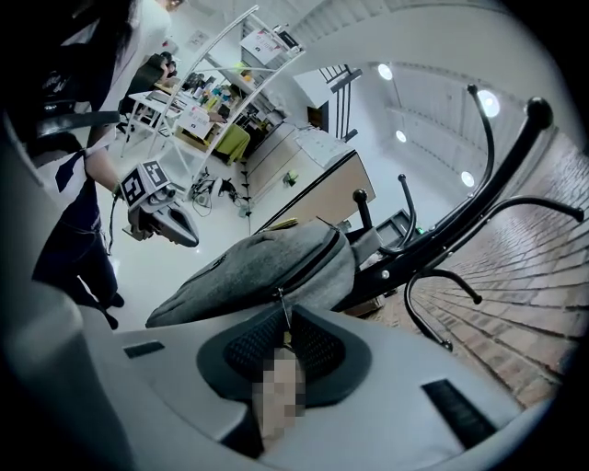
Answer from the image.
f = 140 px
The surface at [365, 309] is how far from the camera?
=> 57.4in
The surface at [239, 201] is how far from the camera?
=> 88.9in
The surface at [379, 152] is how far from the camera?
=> 165.1in
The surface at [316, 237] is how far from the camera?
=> 5.6in
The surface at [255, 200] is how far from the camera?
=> 90.9in
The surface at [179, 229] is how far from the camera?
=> 9.0in
